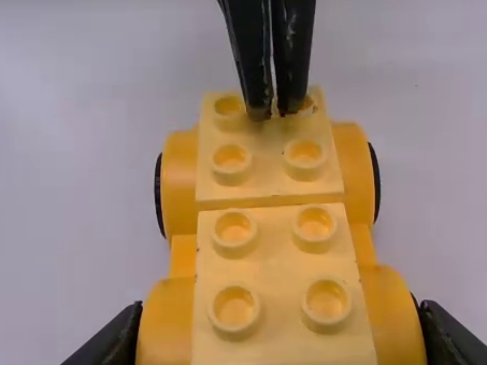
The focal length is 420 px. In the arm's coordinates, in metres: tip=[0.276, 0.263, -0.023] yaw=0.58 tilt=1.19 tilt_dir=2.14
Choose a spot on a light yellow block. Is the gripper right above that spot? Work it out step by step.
Light yellow block: at (284, 354)
Where the gripper would land: (285, 328)
Error right in the image ≈ 0.000 m
Error up in the image ≈ -0.011 m
Image right, in the arm's axes = (cos(yaw), sin(yaw)) = (cos(0.58), sin(0.58)) = (0.836, 0.548)
Image up, in the arm's axes = (-sin(yaw), cos(yaw)) = (-0.548, 0.836)
Move = error right * image right + error up * image up = 0.000 * (0.836, 0.548) + (-0.011) * (-0.548, 0.836) = (0.006, -0.009) m
Target = tip + move = (0.276, 0.263) + (0.006, -0.009) = (0.282, 0.254) m
Distance to move = sqrt(0.006^2 + (-0.009)^2) = 0.011 m
Lined up (within 0.02 m)? 0.011 < 0.02, so yes
